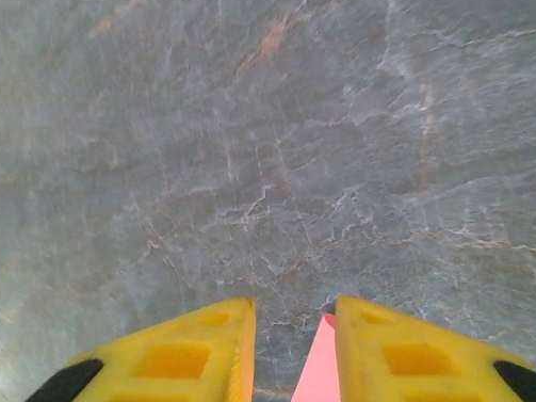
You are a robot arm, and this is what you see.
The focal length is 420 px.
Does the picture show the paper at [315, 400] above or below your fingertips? below
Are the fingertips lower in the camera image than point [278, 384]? no
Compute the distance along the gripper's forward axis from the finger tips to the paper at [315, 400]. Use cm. 4.9 cm
